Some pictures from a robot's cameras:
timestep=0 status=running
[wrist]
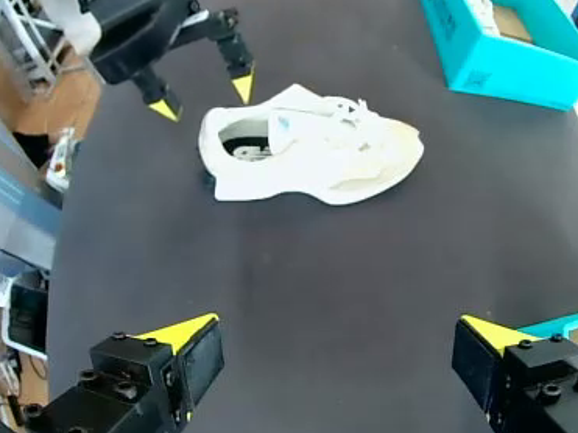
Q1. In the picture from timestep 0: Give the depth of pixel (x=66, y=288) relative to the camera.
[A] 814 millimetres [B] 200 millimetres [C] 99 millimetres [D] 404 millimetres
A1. [D] 404 millimetres

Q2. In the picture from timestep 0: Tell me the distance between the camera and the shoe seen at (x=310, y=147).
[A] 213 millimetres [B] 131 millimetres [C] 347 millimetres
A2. [C] 347 millimetres

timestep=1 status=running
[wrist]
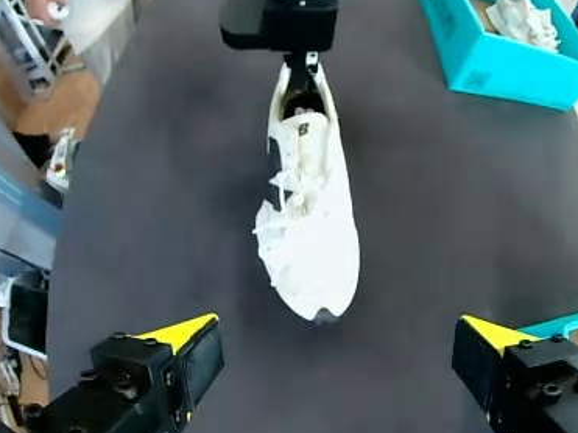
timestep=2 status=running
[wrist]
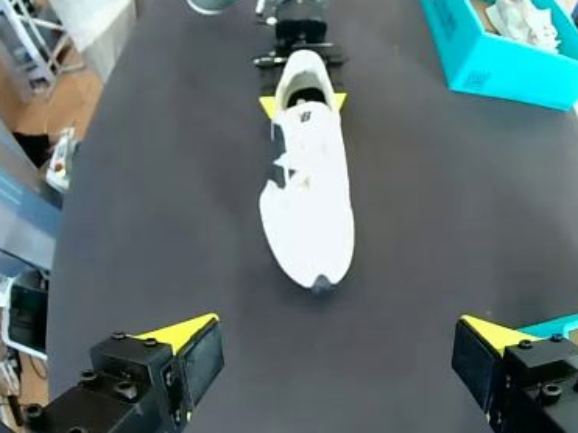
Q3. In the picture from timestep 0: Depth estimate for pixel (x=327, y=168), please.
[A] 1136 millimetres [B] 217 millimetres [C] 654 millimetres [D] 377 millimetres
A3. [D] 377 millimetres

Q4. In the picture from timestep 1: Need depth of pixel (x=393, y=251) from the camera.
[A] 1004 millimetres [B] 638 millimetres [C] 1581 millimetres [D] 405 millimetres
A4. [D] 405 millimetres

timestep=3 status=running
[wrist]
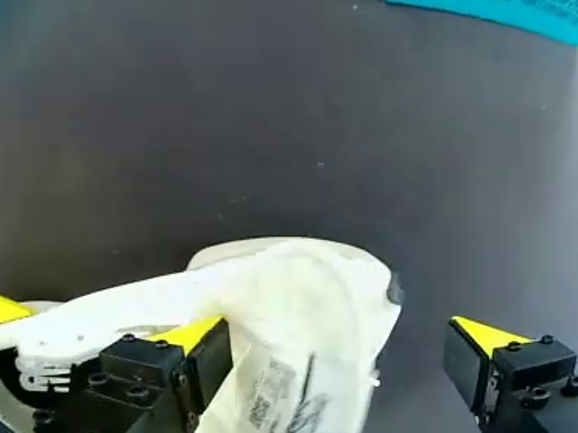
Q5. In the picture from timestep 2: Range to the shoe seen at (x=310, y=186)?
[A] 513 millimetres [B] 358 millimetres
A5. [B] 358 millimetres

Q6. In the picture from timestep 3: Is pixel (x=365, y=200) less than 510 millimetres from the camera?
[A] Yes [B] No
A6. [A] Yes

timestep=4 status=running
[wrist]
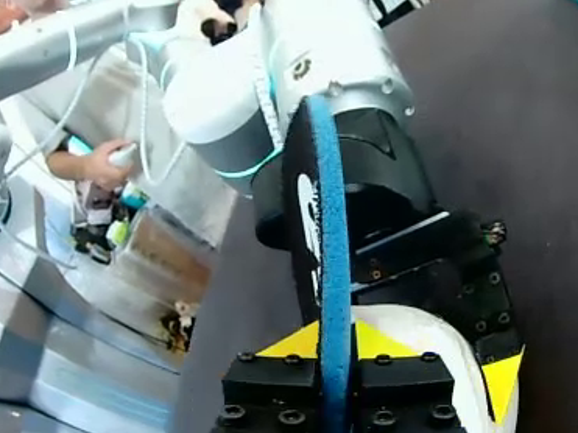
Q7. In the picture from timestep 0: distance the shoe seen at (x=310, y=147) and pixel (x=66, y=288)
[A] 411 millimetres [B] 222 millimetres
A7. [A] 411 millimetres

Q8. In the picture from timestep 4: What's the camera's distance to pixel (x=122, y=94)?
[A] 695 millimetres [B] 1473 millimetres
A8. [A] 695 millimetres

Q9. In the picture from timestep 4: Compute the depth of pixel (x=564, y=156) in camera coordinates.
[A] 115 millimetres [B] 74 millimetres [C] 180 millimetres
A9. [C] 180 millimetres

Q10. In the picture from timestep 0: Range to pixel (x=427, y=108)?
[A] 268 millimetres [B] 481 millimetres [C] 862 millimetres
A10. [B] 481 millimetres

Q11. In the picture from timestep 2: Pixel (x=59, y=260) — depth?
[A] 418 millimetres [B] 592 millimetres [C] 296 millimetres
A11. [A] 418 millimetres

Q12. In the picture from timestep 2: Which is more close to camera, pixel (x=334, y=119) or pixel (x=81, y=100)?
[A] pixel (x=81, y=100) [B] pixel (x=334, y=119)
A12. [B] pixel (x=334, y=119)

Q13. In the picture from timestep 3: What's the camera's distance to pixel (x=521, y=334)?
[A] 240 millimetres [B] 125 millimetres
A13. [A] 240 millimetres

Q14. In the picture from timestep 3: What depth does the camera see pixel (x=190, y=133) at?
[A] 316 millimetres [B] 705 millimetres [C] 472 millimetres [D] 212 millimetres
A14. [D] 212 millimetres

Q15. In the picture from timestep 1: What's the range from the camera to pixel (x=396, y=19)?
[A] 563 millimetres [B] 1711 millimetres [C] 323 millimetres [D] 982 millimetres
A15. [A] 563 millimetres

